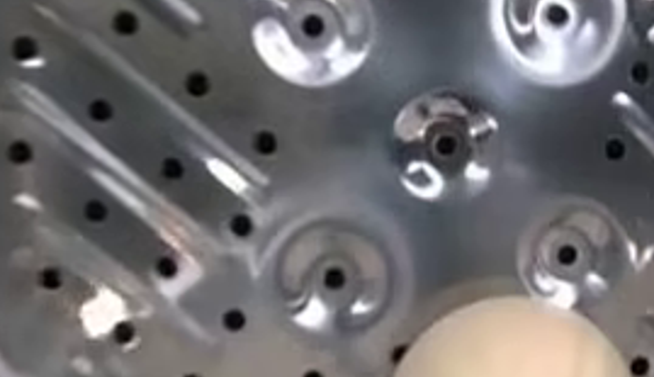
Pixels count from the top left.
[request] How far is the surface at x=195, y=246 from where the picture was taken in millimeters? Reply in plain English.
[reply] The distance between the lens and the surface at x=195, y=246 is 240mm.
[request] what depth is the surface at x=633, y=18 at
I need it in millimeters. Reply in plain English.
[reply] The range from the camera to the surface at x=633, y=18 is 235mm.
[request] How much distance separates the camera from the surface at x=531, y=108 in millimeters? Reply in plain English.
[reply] Looking through the camera, the surface at x=531, y=108 is about 238mm away.
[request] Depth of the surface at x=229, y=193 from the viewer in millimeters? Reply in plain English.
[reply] The estimated depth of the surface at x=229, y=193 from the camera is 239mm.
